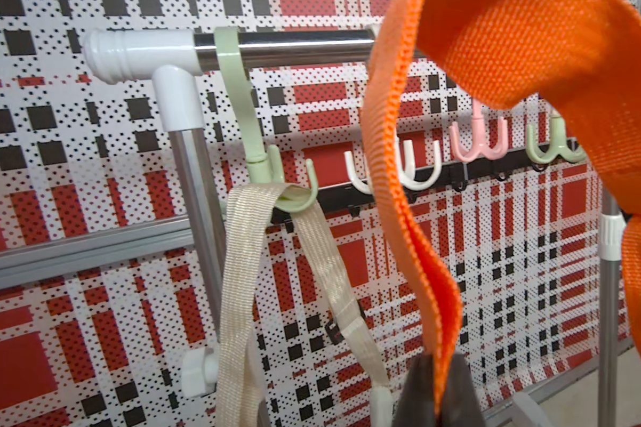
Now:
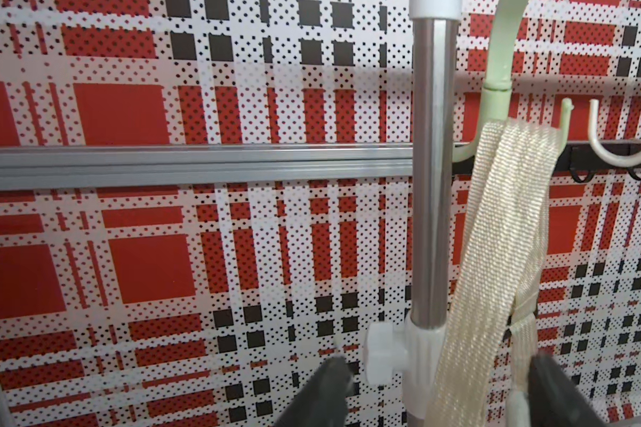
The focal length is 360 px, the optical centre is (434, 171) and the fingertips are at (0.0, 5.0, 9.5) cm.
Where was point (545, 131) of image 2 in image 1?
[271, 188]
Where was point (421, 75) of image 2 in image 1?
[181, 166]
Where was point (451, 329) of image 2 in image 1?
[223, 334]
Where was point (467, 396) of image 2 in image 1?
[238, 377]
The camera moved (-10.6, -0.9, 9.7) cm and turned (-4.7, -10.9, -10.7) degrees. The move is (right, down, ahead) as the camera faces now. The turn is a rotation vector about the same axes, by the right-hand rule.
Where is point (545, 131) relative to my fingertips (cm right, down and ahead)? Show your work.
Same point in image 1: (271, 188)
Lens distortion: small
With the camera's turn undone = (271, 188) rotated by (4.7, 10.9, 10.7) degrees = (350, 136)
Shift in x = 350 - 545 = -195 px
Pixels from centre = 350 - 434 = -84 px
Depth = (focal length · move right - pixels from centre · move ahead) / shift = (360 · (-10.6) - (-84) · 9.7) / (-195) = (-3816 - (-814.8)) / (-195) = -3001.2 / (-195) = 15.4 cm
Right of the camera = (x - centre x) · depth / focal length = (545 - 434) · 15.4 / 360 = 4.7 cm
Down from the camera = (y - centre y) · depth / focal length = (131 - 171) · 15.4 / 360 = -1.7 cm
Offset = (right, down, depth) - fingertips = (4.7, -1.7, 15.4) - (0.0, 5.0, 9.5) = (4.7, -6.7, 5.9) cm
Would closing now pinch that exact spot? no
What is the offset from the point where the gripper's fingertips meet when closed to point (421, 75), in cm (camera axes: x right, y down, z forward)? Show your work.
Same point in image 1: (181, 166)
Lens distortion: small
With the camera's turn undone = (181, 166) rotated by (4.7, 10.9, 10.7) degrees = (277, 102)
Shift in x = 277 - 421 = -144 px
Pixels from centre = 277 - 434 = -157 px
Depth = (focal length · move right - pixels from centre · move ahead) / shift = (360 · (-10.6) - (-157) · 9.7) / (-144) = (-3816 - (-1522.9)) / (-144) = -2293.1 / (-144) = 15.9 cm
Right of the camera ≈ -0.6 cm
Down from the camera ≈ -4.0 cm
Offset = (right, down, depth) - fingertips = (-0.6, -4.0, 15.9) - (0.0, 5.0, 9.5) = (-0.6, -9.0, 6.4) cm
Would closing now pinch that exact spot? no
